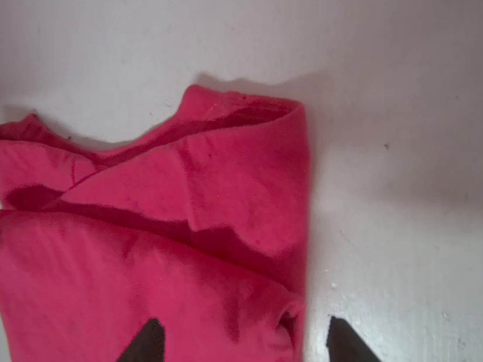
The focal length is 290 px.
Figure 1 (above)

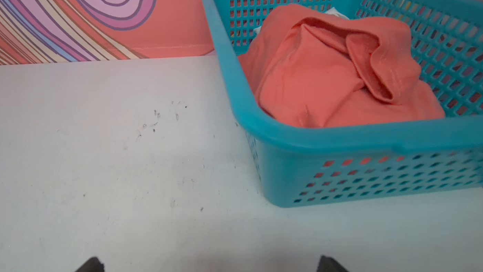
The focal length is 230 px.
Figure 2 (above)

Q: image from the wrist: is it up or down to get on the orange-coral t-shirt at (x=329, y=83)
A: up
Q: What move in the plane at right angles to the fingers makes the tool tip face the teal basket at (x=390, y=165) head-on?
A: 11.7 centimeters right / 0.7 centimeters up
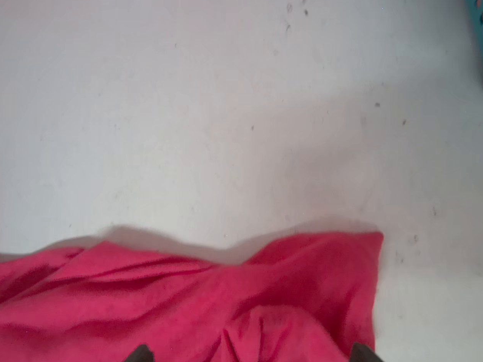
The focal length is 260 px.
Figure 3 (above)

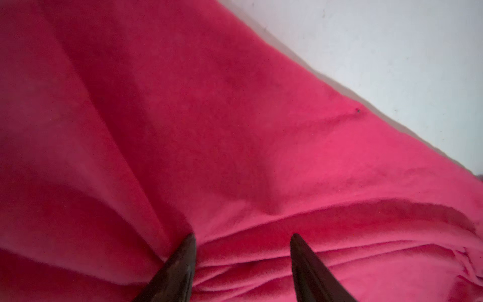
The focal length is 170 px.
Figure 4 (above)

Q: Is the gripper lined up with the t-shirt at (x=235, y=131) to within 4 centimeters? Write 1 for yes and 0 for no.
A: 0
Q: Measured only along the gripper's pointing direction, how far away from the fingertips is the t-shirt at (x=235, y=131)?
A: 2.4 centimeters
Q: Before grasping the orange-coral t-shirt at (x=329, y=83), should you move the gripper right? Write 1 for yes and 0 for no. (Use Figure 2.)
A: 1
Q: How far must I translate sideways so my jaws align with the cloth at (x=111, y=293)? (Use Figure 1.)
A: 7.6 centimeters left
